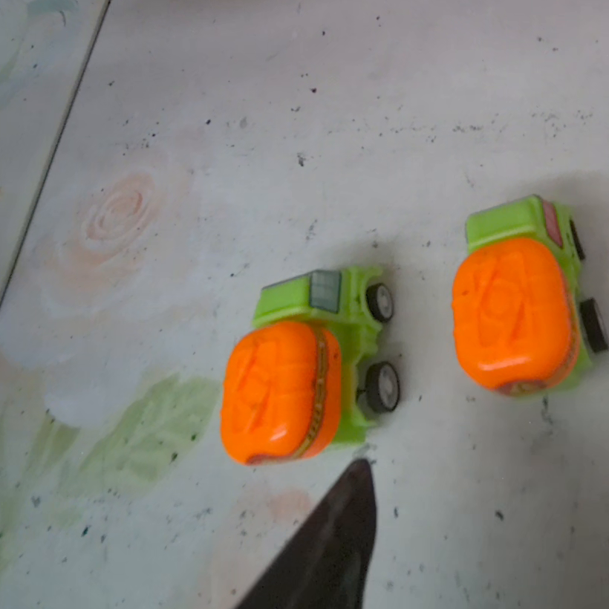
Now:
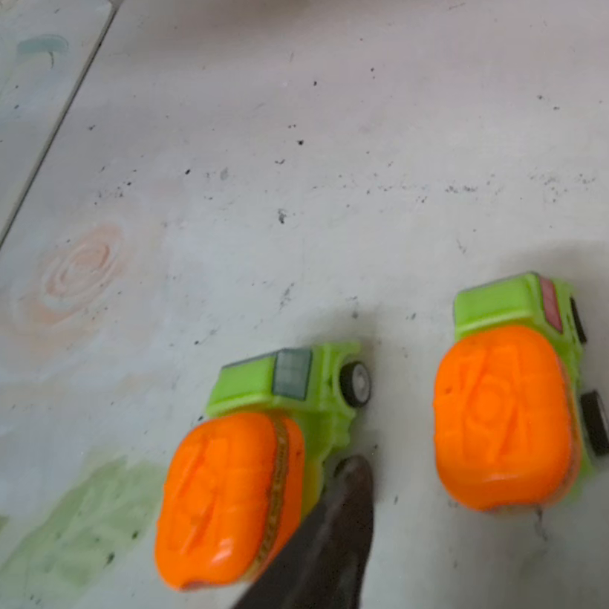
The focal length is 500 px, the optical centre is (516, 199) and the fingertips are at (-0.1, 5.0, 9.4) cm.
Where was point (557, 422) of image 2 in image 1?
[559, 314]
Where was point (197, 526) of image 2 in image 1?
[257, 411]
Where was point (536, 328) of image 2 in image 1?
[539, 241]
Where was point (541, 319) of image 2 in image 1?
[543, 234]
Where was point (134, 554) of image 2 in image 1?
[194, 451]
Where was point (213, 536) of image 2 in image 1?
[270, 418]
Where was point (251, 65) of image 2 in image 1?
[260, 18]
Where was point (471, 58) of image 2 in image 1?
[473, 3]
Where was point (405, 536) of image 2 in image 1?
[429, 427]
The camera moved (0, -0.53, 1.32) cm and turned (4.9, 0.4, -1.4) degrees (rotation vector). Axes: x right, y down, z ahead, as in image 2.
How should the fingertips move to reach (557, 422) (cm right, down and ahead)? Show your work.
Same point in image 1: (559, 314)
Lens distortion: small, but non-square pixels can throw off triangulation
Depth ~ 8.7 cm
Right of the camera ~ 0.7 cm
Down from the camera ~ 3.6 cm
From the fingertips = (right, down, depth) - fingertips = (0.7, 3.6, 8.7) - (-0.1, 5.0, 9.4) = (0.8, -1.4, -0.7) cm
Is that point where the fingertips would close? maybe
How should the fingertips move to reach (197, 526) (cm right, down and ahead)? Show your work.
Same point in image 1: (257, 411)
Lens distortion: small
With the camera's turn undone = (257, 411) rotated by (-4.9, -0.4, 1.4) degrees = (236, 458)
Shift in y = 458 - 526 = -68 px
Pixels from centre = 458 - 199 = 259 px
Depth = (focal length * move down - pixels from centre * move ahead) / shift = (500 * (-0.53) - 259 * 1.32) / (-68) = (-265 - 341.88) / (-68) = -606.88 / (-68) = 8.9 cm
Right of the camera ~ -5.7 cm
Down from the camera ~ 5.5 cm
From the fingertips = (right, down, depth) - fingertips = (-5.7, 5.5, 8.9) - (-0.1, 5.0, 9.4) = (-5.6, 0.5, -0.5) cm
Is that point where the fingertips would close? no
